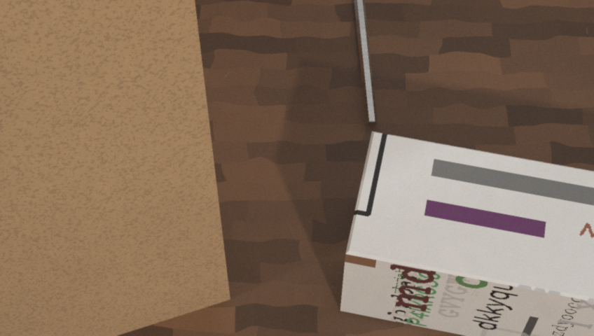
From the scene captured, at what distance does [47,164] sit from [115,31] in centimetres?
4.6

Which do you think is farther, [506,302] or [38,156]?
[506,302]

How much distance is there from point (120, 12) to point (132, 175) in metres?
0.060

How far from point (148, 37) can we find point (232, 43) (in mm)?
177

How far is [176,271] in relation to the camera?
0.313 meters

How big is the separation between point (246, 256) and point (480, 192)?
8.3 centimetres

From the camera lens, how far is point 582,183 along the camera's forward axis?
317mm

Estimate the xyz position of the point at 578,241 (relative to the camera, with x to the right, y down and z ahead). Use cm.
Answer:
(8.2, 2.1, 30.7)

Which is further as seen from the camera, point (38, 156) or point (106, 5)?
point (38, 156)

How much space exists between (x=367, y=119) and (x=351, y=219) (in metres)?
0.040

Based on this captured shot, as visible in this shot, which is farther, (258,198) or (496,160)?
(258,198)

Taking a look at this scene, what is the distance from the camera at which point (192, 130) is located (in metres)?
0.256

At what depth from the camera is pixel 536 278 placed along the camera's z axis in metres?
0.300

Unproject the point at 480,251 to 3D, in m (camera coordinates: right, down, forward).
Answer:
(0.053, 0.024, 0.305)

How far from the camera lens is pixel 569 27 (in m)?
0.403

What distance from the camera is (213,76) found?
390mm

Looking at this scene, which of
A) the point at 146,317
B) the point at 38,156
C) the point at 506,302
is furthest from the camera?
the point at 146,317

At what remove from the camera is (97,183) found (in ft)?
0.854

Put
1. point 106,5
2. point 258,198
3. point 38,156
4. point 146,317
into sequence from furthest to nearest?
1. point 258,198
2. point 146,317
3. point 38,156
4. point 106,5

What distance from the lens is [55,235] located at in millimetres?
274

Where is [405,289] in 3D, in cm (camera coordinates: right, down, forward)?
(3.3, 3.7, 31.6)

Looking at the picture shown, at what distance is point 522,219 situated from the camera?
310mm

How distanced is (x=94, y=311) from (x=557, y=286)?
0.137 meters
